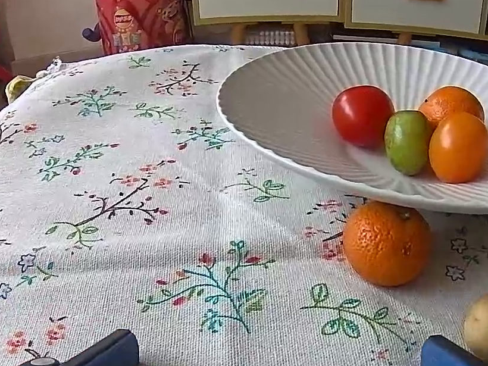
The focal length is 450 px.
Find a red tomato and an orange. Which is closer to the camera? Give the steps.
Red tomato: at (363, 110), depth ~ 23.6 cm
Orange: at (387, 242), depth ~ 16.5 cm
Compare the depths: 16.5 < 23.6
Closer: orange
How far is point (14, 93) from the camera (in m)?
0.36
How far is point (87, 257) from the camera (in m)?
0.18
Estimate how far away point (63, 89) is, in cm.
31.4
